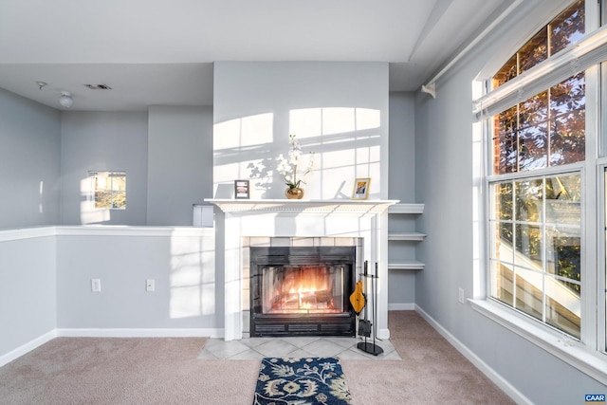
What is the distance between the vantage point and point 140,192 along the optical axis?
4.56 metres

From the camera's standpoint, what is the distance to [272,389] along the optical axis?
2012mm

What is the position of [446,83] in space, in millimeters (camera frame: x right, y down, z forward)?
(1391, -1155, 2896)

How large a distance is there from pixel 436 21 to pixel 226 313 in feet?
9.97

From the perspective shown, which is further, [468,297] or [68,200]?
[68,200]

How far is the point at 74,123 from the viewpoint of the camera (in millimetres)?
4516

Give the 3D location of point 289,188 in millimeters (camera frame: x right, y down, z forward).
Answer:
(-128, -132, 2766)

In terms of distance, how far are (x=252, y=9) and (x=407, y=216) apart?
2761 millimetres

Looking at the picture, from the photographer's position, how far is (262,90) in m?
2.87

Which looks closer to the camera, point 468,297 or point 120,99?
point 468,297

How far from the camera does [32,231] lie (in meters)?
2.64

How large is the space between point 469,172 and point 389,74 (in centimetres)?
142

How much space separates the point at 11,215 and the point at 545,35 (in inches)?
223

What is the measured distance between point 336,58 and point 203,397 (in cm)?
295

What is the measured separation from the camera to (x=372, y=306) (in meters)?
2.75

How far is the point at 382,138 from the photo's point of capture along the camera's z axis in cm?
286

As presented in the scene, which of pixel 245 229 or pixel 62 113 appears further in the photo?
pixel 62 113

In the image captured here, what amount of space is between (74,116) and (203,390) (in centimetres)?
454

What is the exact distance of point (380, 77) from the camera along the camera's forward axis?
9.43ft

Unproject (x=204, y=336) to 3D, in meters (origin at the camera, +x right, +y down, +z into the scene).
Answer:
(-0.95, 1.29, 2.86)

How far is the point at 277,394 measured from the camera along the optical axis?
6.43ft
